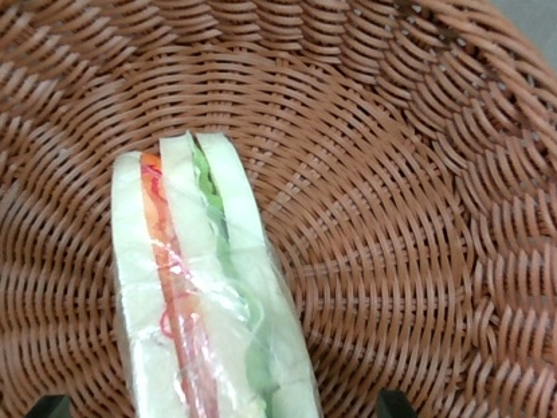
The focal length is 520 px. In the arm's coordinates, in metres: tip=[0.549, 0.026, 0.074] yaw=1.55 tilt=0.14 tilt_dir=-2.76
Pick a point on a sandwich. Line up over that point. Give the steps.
Sandwich: pixel (216, 364)
Spot straight below the gripper: (220, 376)
Offset right in the picture ≈ 0.003 m
Offset up in the picture ≈ 0.013 m
Picture right, in the arm's axes = (cos(yaw), sin(yaw)) = (cos(1.55), sin(1.55)) = (0.021, 1.000)
Picture up, in the arm's axes = (-sin(yaw), cos(yaw)) = (-1.000, 0.021)
Move = offset right × picture right + offset up × picture up = 0.003 × (0.021, 1.000) + 0.013 × (-1.000, 0.021) = (-0.013, 0.003) m
New position = tip + move = (0.549, 0.026) + (-0.013, 0.003) = (0.536, 0.029) m
Distance to move = √((-0.013)² + 0.003²) = 0.013 m
Already lined up (within 0.02 m)? 0.013 < 0.02, so yes
